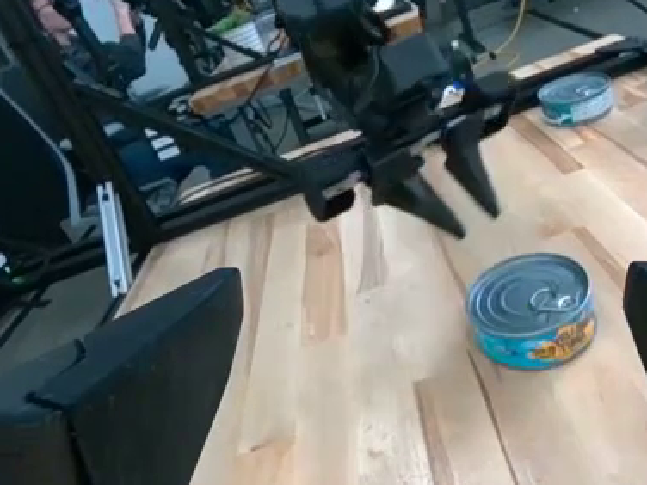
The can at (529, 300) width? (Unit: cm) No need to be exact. About 8 centimeters
